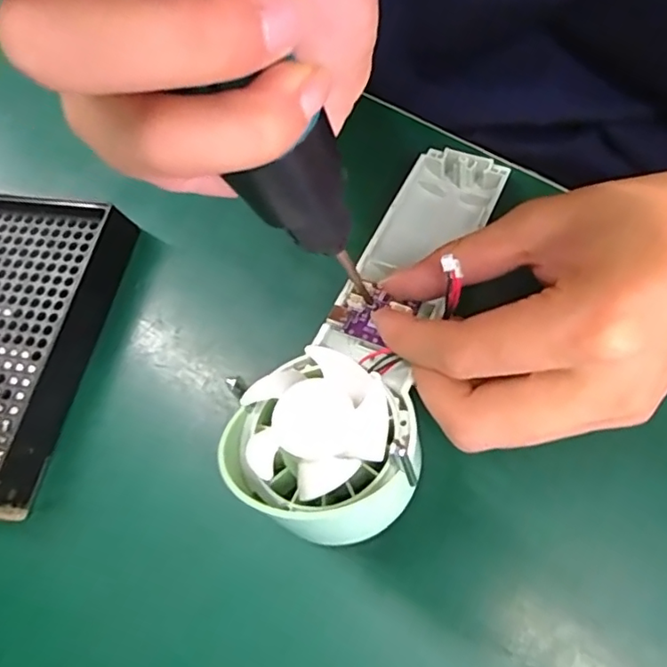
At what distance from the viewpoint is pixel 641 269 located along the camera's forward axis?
153 millimetres

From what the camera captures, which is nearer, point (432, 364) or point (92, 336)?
point (432, 364)

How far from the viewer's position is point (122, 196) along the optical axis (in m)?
0.311

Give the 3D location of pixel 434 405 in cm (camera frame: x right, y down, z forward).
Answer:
(3.5, 2.3, 19.1)

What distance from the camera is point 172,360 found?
0.269 meters

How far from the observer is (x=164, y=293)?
286mm

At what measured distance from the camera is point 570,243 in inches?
6.88

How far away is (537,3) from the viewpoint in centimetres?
27.3

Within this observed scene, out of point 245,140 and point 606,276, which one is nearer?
point 245,140

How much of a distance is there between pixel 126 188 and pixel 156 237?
0.035m

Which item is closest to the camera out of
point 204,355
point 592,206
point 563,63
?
point 592,206

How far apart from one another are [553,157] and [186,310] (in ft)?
0.727

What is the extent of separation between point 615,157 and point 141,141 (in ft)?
0.939

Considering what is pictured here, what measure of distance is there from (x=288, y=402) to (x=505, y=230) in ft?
0.316

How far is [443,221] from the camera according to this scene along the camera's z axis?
0.852ft

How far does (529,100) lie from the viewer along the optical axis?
310mm

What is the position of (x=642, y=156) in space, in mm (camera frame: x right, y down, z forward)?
(180, -103, 308)

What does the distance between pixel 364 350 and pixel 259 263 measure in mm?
75

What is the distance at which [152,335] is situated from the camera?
0.277 metres

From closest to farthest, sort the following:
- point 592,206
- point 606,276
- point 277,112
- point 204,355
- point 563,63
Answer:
1. point 277,112
2. point 606,276
3. point 592,206
4. point 204,355
5. point 563,63

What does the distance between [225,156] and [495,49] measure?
0.768ft

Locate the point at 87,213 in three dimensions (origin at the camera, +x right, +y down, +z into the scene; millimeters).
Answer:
(-118, -60, 294)

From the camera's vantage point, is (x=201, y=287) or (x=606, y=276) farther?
(x=201, y=287)
